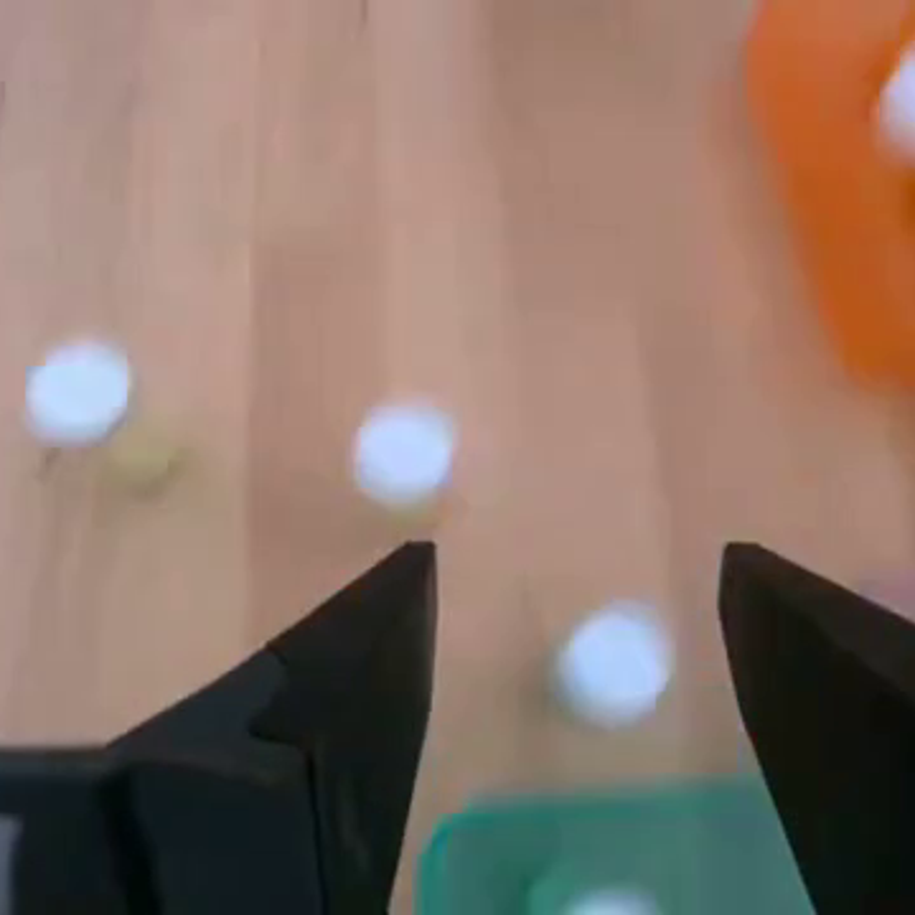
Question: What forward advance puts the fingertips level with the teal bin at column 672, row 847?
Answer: ~99 mm

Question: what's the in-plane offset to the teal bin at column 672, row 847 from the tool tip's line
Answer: right: 45 mm; down: 147 mm

